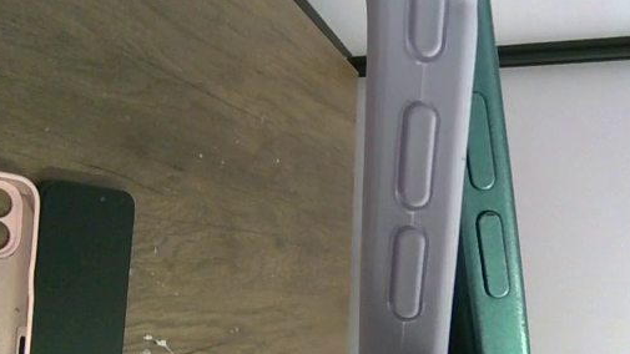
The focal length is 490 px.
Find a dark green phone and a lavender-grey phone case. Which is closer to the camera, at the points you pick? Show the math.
Dark green phone: at (80, 304), depth: about 30.5 cm
Lavender-grey phone case: at (413, 166), depth: about 5.7 cm
Comparison: 5.7 < 30.5
Answer: lavender-grey phone case
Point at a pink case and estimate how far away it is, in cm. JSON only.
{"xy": [3, 304], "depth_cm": 26.2}
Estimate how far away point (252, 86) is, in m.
0.513
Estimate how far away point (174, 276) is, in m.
0.400
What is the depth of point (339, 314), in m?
0.764
